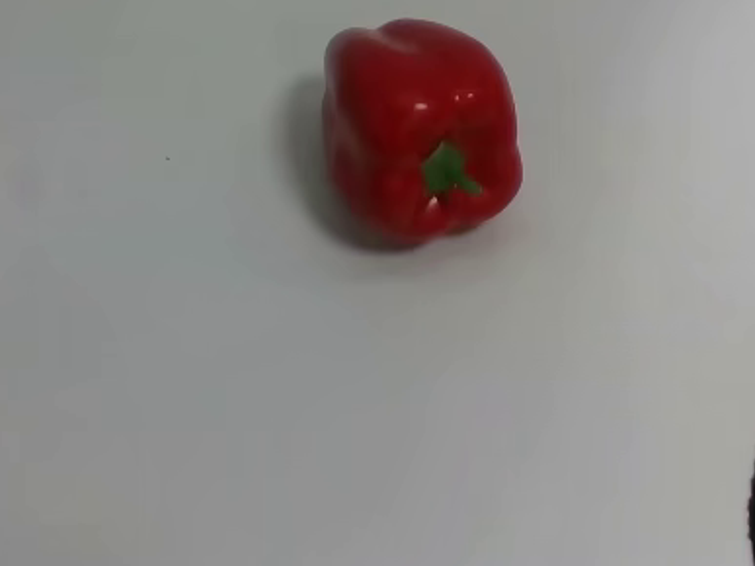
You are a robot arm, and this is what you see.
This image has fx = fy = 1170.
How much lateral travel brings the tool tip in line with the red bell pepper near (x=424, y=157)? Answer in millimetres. It comes to 26 millimetres right.
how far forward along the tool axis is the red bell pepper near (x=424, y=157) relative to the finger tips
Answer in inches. 12.0 inches or so.
